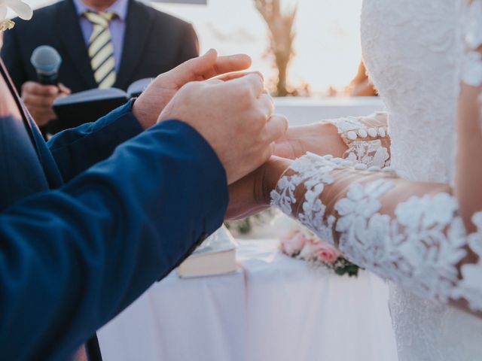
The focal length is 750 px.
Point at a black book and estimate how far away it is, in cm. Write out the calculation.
Location: (91, 104)
Opposite edges: (47, 125), (152, 80)
Apparent size = √((152 − 47)² + (125 − 80)²) = 114 px
Actual size ≈ 25.2 cm
Distance = focal length × actual size ÷ apparent size = 750 × 25.2 ÷ 114 = 165.8 cm
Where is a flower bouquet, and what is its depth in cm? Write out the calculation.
Location: (315, 251)
Opposite edges: (281, 235), (358, 273)
Apparent size = √((358 − 281)² + (273 − 235)²) = 86 px
Actual size ≈ 19.0 cm
Distance = focal length × actual size ÷ apparent size = 750 × 19.0 ÷ 86 = 165.7 cm
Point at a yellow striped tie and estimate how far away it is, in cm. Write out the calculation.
Location: (102, 49)
Opposite edges: (99, 12), (105, 87)
Apparent size = √((105 − 99)² + (87 − 12)²) = 75 px
Actual size ≈ 21.4 cm
Distance = focal length × actual size ÷ apparent size = 750 × 21.4 ÷ 75 = 214.0 cm
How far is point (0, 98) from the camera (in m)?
0.959
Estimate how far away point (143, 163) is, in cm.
93.2
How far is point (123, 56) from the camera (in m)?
2.130
